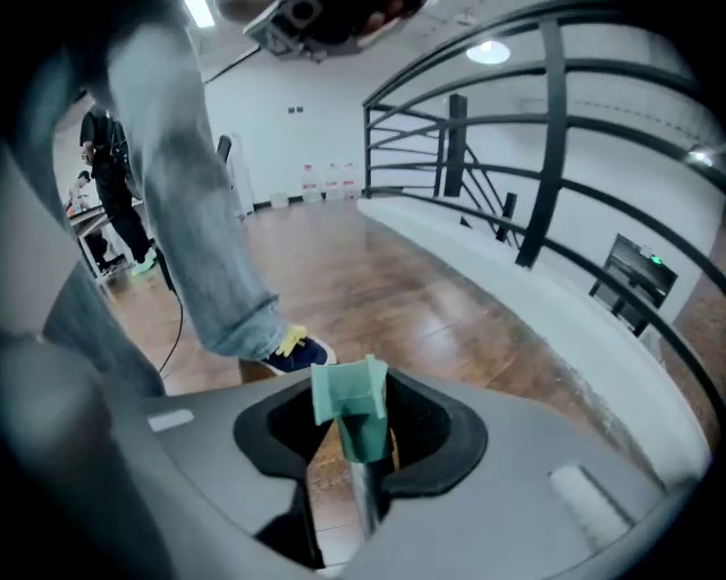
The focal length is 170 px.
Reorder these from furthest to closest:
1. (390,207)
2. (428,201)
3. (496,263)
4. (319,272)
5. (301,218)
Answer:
(301,218)
(390,207)
(428,201)
(319,272)
(496,263)

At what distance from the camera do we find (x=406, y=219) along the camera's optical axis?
36.52 inches

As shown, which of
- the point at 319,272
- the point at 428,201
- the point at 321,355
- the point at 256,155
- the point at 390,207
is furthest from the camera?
the point at 256,155

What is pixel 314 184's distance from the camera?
2.296 meters

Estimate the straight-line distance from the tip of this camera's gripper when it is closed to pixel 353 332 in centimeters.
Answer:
31.4

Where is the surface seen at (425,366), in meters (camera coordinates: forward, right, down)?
(0.336, 0.135, 0.171)

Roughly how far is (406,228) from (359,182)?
2025mm

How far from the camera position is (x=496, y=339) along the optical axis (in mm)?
375

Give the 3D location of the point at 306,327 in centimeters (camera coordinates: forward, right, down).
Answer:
(42.4, -14.3, 10.7)

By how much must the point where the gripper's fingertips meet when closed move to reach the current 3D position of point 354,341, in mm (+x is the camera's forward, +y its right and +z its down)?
(286, -12, 77)

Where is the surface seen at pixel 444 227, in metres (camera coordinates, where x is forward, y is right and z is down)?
(0.772, 0.397, -0.290)

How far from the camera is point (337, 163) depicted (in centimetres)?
226.6

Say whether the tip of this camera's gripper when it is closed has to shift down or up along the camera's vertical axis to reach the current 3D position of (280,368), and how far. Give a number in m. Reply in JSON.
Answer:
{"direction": "down", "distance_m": 0.105}

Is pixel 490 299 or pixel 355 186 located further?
pixel 355 186

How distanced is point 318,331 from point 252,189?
2.743m

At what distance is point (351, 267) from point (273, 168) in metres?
2.490

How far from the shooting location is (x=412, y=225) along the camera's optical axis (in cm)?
89.1

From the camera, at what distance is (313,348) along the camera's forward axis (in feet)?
1.076

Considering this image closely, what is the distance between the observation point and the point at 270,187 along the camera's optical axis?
2.171 metres

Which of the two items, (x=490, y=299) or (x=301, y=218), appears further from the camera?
(x=301, y=218)

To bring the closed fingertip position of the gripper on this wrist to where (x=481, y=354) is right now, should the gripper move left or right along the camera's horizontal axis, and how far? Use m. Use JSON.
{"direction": "right", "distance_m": 0.288}

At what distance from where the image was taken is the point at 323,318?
17.78 inches

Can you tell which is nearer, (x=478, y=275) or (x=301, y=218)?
(x=478, y=275)

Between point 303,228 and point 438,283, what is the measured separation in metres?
0.991

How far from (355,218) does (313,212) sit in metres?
0.528

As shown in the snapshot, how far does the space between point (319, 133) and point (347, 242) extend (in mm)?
2379

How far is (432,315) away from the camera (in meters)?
0.458
